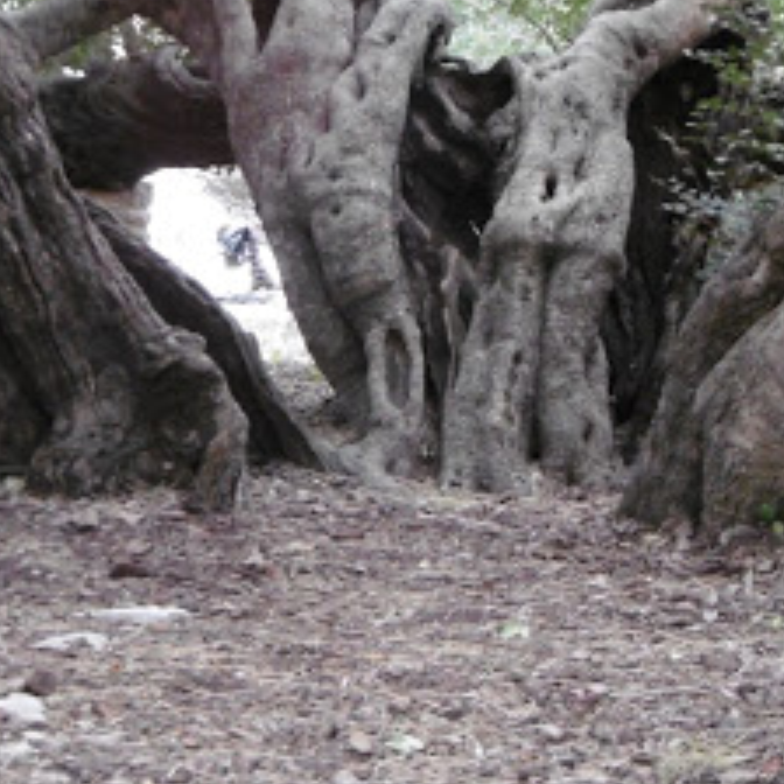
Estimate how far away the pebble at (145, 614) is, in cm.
411.3
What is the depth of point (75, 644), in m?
3.772
